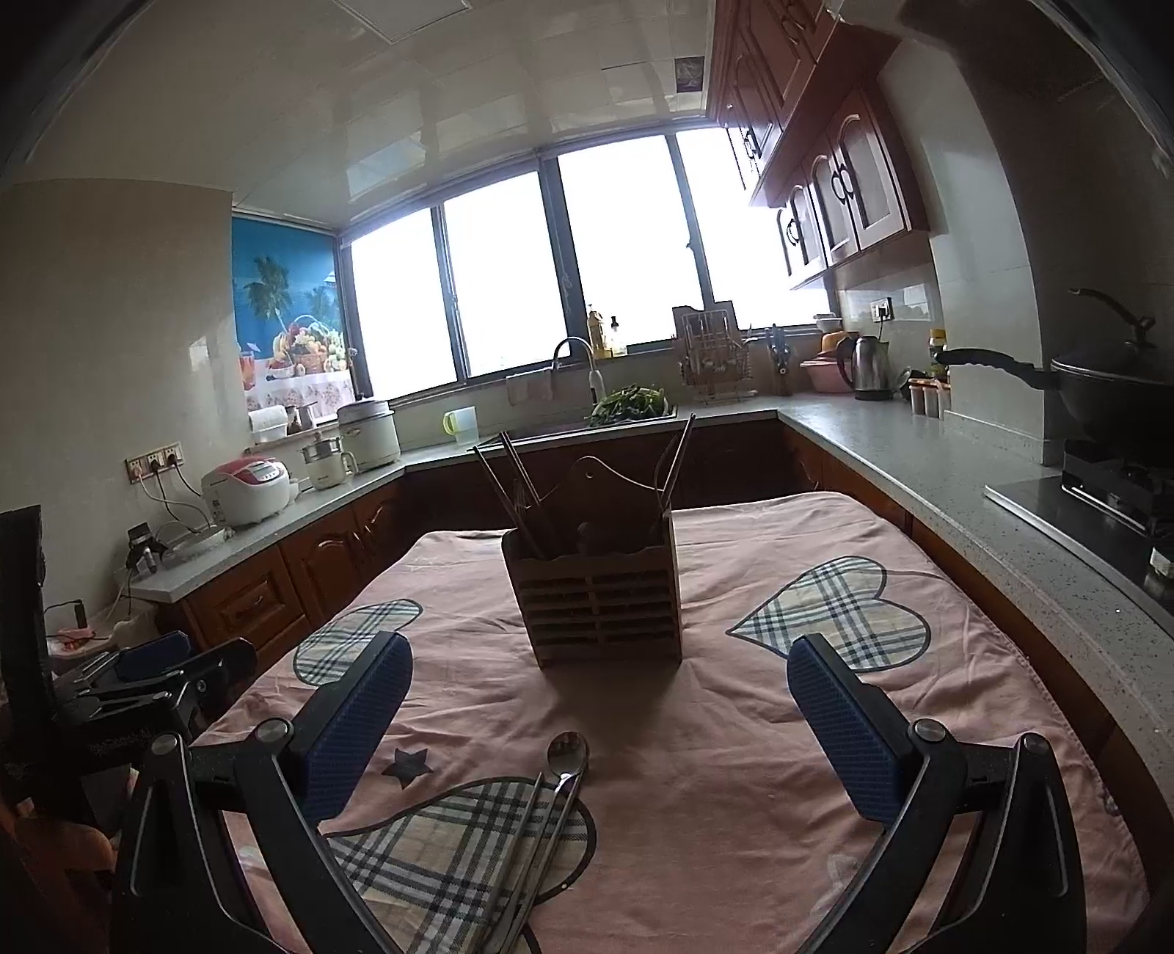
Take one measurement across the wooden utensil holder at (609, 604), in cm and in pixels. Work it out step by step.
Physical span ≈ 14.7 cm
Edge pixels: (518, 601), (678, 585)
Span in pixels = √((678 - 518)² + (601 - 585)²) = 161 px
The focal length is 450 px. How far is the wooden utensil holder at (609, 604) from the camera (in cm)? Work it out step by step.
Distance from the camera = focal length × physical span / span in pixels = 450 × 14.7 / 161 = 41.1 cm
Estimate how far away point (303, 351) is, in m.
1.94
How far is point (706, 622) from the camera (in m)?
0.45
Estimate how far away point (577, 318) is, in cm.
216.3
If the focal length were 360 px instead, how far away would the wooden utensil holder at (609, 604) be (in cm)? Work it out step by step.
Distance from the camera = focal length × physical span / span in pixels = 360 × 14.7 / 161 = 32.9 cm
